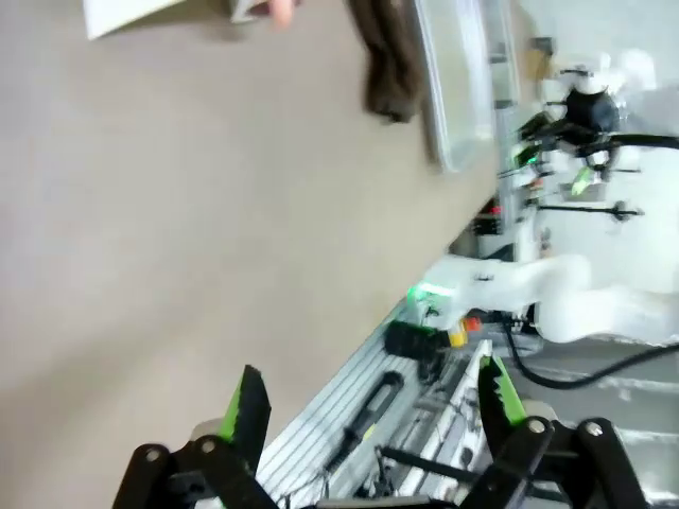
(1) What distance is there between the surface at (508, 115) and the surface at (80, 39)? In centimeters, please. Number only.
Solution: 201.1
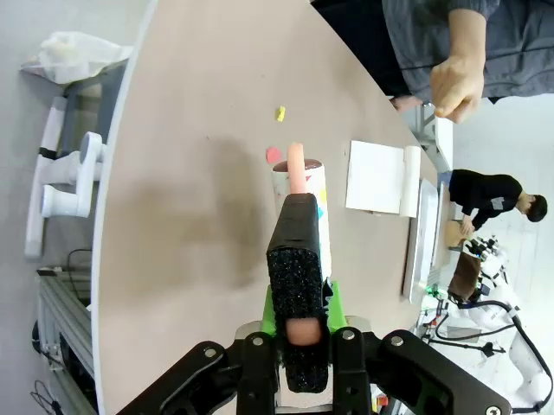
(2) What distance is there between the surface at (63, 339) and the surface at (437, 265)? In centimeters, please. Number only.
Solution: 253.0
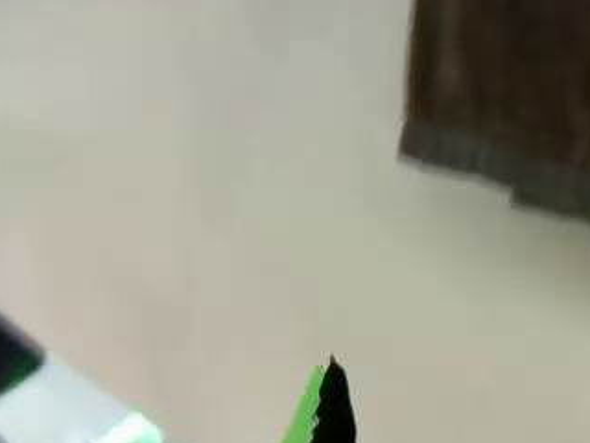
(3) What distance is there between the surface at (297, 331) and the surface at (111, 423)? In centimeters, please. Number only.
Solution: 40.0
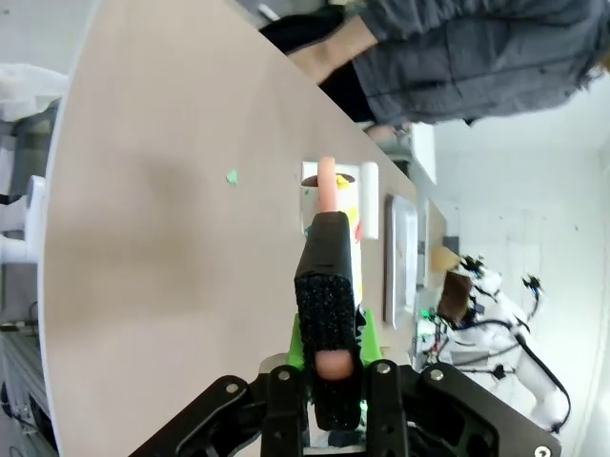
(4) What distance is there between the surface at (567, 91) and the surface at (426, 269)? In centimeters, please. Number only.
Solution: 181.0
